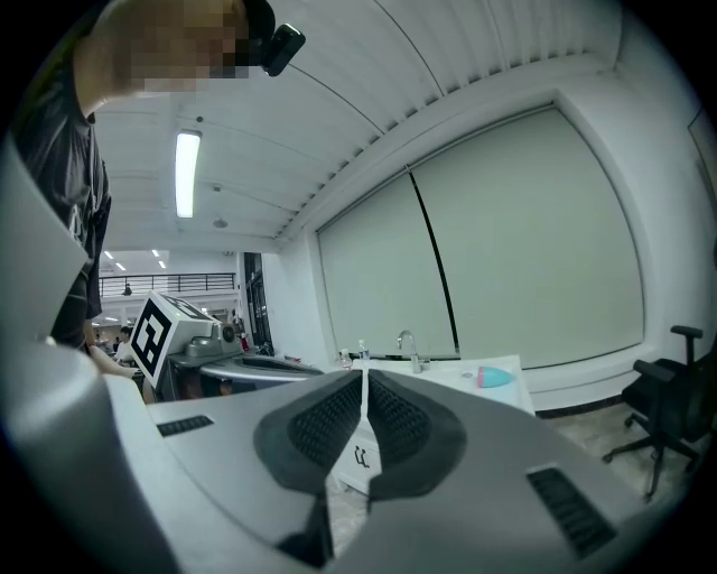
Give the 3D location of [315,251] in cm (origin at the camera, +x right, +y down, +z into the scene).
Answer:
(-79.7, -58.7, 272.6)

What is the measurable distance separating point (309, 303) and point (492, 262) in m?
2.530

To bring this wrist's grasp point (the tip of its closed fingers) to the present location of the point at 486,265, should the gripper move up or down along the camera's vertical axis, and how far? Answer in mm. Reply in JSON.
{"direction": "up", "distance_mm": 243}

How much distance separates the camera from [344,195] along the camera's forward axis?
206.4 cm

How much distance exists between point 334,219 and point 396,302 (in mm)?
1559

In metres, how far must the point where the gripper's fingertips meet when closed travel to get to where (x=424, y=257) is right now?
1.711

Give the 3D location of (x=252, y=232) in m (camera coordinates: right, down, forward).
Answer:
(-2.086, -1.024, 2.777)

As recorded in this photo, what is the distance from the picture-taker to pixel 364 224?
6.932ft

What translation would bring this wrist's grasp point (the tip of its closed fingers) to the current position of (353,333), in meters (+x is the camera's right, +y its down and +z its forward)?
(-0.132, 0.623, 2.276)

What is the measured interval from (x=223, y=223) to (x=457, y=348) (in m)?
3.117

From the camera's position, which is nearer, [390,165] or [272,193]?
[390,165]

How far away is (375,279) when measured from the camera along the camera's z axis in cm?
206.9

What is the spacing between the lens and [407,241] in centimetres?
176.2

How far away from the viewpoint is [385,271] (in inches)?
77.23

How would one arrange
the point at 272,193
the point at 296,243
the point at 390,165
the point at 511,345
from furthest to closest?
the point at 296,243
the point at 272,193
the point at 390,165
the point at 511,345

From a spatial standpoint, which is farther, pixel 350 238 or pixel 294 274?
pixel 294 274

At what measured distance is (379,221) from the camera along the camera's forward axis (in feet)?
6.456

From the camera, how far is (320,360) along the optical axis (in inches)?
103.51

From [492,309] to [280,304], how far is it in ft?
12.191

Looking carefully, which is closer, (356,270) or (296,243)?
(356,270)

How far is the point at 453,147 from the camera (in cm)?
130.3

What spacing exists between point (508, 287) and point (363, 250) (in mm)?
1642

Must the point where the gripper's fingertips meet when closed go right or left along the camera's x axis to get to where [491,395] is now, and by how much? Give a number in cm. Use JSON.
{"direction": "right", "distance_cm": 51.4}

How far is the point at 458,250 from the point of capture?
4.693 ft

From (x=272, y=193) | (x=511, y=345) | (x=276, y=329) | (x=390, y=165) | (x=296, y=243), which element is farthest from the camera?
(x=276, y=329)

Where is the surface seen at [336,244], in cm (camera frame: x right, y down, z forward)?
(-39.8, -63.0, 248.0)

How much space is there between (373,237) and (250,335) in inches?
261.83
